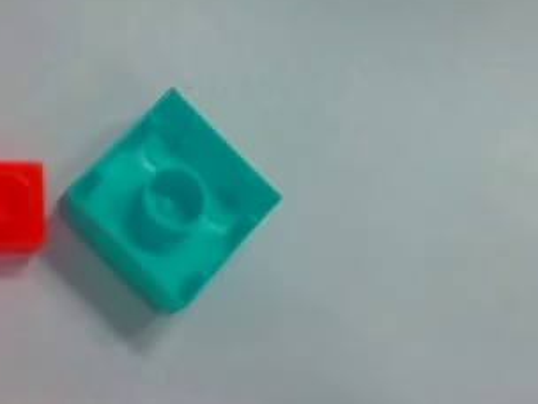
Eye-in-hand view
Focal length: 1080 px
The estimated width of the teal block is 3 cm.
